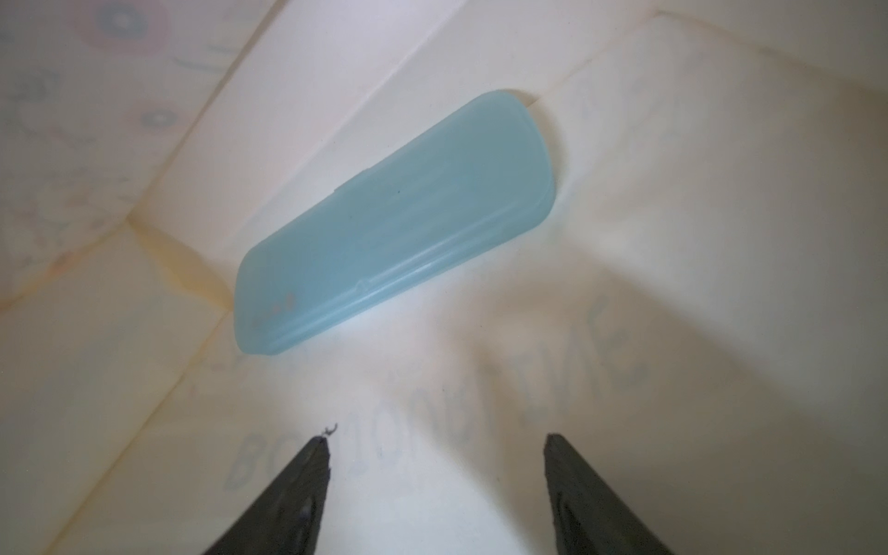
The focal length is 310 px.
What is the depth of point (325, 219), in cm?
21.1
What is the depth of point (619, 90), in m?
0.162
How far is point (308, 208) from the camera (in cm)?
22.4
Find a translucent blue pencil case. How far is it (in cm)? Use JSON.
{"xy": [460, 191], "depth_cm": 17.0}
